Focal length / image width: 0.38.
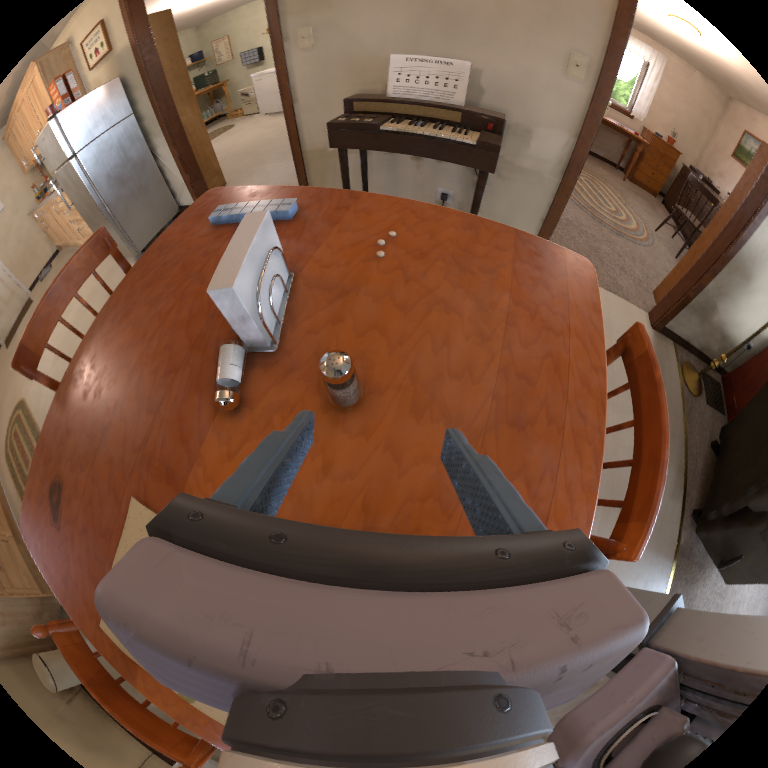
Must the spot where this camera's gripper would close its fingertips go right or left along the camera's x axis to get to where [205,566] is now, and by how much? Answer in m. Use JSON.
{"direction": "left", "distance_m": 0.035}

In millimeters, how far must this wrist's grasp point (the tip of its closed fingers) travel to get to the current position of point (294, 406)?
181

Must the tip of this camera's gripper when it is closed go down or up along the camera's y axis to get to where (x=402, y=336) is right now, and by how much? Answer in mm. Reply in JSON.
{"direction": "up", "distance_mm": 100}

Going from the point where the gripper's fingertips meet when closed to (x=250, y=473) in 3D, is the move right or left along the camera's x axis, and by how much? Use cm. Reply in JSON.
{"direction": "left", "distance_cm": 5.1}

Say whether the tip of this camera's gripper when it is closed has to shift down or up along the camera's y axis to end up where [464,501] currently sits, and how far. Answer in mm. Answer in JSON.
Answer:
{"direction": "down", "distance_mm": 26}

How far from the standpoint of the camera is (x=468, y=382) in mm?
362

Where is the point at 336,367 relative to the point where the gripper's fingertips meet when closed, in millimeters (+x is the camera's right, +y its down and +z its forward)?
(-41, -52, 69)

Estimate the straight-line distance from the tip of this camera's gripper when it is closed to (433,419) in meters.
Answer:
0.151

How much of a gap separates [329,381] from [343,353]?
0.031m

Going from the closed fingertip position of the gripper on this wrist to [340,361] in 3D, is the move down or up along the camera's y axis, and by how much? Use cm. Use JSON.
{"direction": "up", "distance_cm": 5.8}

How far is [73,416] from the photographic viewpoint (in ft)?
1.111

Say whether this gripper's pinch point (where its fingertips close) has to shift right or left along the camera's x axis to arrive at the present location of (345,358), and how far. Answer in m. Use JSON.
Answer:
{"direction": "left", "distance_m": 0.034}

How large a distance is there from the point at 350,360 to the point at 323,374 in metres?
0.029

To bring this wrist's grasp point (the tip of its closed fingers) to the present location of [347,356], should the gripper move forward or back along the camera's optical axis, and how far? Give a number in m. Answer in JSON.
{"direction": "forward", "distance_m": 0.078}

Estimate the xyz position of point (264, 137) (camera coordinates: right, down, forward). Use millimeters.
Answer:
(-1485, -3062, 2523)

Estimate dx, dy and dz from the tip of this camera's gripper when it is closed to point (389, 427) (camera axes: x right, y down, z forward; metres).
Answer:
(0.010, 0.014, 0.135)

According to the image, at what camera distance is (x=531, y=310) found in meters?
0.410

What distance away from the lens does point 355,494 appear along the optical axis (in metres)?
0.309

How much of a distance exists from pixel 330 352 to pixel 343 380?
3.0 cm

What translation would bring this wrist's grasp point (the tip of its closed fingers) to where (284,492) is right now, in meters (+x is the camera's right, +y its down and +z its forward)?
(-0.045, 0.016, -0.075)
